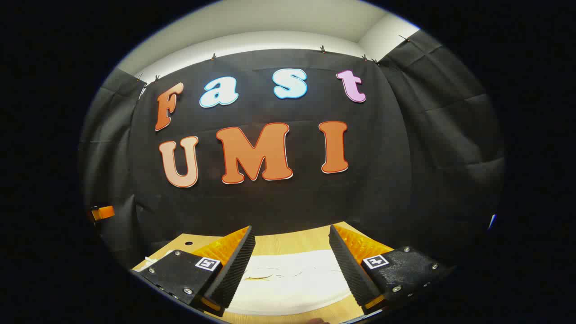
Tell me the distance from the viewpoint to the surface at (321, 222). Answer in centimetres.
79.5 centimetres

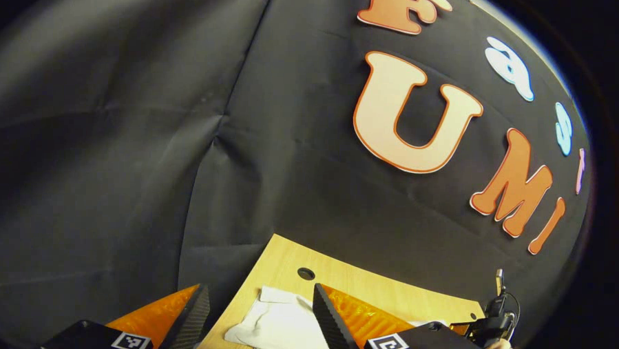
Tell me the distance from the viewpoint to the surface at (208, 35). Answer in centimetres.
34.2 centimetres

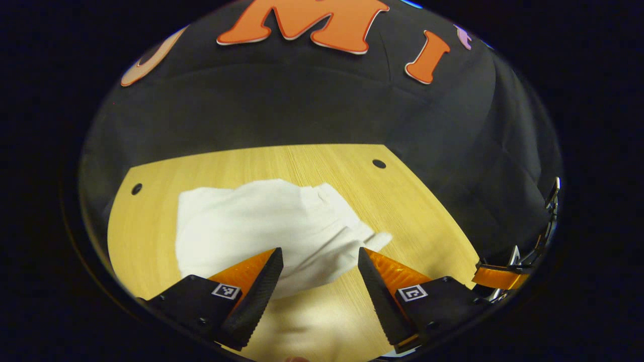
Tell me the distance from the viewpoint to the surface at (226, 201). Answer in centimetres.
25.0 centimetres

